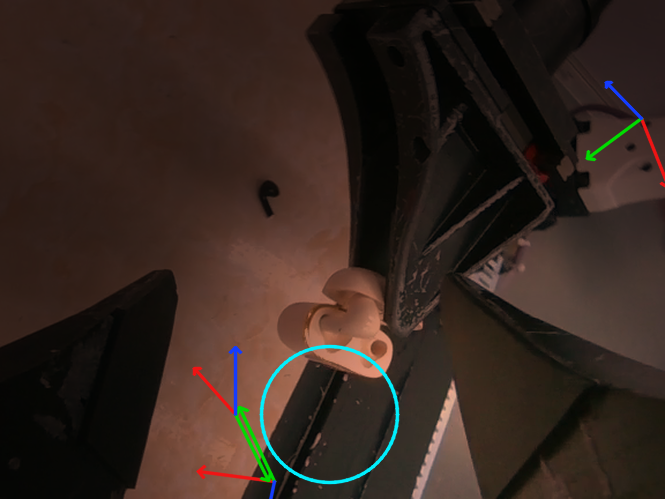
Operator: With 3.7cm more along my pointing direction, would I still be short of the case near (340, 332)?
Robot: No.
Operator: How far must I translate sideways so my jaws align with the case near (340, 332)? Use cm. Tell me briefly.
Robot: Measured sideways from the fingers, the position of the case near (340, 332) is 1.5cm right.
